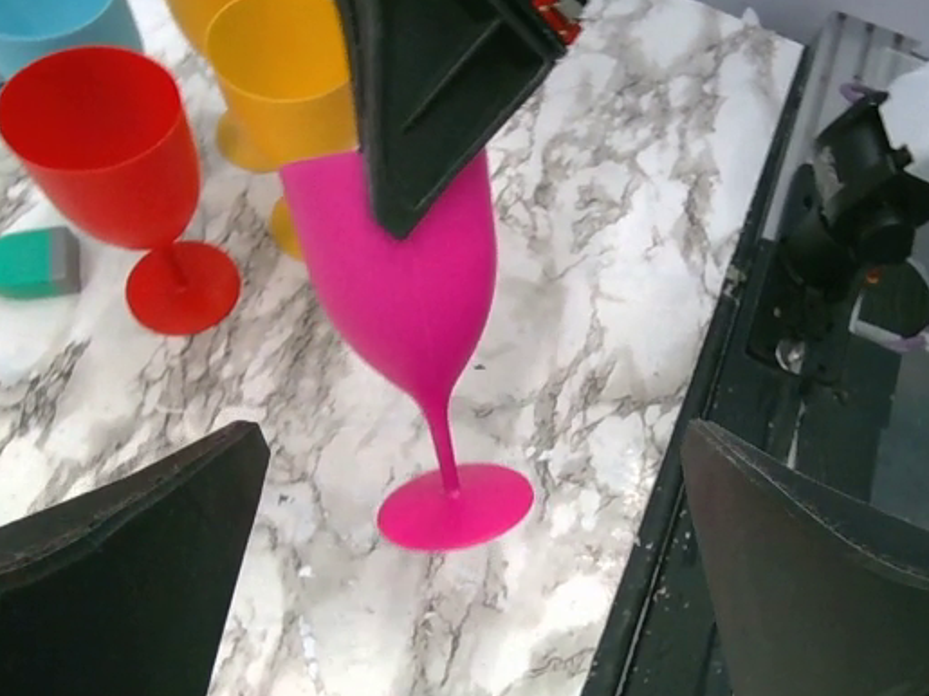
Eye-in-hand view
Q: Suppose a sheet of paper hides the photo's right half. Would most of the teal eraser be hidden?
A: no
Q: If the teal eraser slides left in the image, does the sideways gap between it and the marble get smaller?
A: no
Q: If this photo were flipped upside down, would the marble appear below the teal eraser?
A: no
